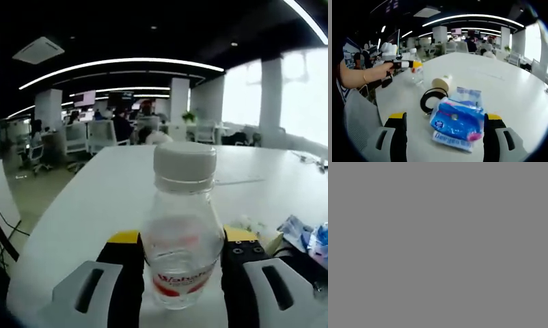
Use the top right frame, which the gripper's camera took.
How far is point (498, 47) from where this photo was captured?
3.550m

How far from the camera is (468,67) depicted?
0.520 metres

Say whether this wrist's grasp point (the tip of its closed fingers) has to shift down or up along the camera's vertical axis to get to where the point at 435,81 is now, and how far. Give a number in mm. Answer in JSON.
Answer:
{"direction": "up", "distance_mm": 59}

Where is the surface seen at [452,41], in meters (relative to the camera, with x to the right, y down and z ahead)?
(0.342, -1.627, 2.536)

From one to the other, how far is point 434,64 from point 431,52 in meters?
3.496

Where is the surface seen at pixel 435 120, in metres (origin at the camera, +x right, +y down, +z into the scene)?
(-0.019, 0.088, 0.149)

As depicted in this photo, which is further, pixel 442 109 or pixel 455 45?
pixel 455 45

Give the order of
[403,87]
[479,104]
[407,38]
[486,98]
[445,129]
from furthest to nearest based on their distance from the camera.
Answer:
[407,38]
[403,87]
[486,98]
[479,104]
[445,129]

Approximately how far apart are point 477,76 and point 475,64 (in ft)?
0.742

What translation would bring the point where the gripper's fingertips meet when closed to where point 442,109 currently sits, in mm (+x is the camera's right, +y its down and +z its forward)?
(-14, 7, 29)

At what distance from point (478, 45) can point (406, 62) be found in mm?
3142

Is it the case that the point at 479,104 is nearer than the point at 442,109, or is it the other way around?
the point at 442,109

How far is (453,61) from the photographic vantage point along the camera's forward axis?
65.2 centimetres

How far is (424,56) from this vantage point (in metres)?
4.489

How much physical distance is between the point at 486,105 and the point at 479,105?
1.61 inches

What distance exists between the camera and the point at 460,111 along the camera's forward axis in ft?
0.509

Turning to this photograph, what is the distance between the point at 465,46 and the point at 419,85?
2.274m

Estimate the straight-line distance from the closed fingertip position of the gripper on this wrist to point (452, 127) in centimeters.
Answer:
5.3

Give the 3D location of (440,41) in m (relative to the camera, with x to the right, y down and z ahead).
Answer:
(-0.288, -3.272, 5.017)

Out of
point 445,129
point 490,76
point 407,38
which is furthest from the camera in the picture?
point 407,38

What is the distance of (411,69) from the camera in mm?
314

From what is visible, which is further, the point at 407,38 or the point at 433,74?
the point at 407,38

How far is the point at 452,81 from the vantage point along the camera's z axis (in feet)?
1.206

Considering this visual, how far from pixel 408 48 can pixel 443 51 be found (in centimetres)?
352.4

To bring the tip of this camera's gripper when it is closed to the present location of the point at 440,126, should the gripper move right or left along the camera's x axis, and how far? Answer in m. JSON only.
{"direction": "left", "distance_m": 0.019}

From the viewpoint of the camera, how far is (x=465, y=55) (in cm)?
84.3

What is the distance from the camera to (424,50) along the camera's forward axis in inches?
194.21
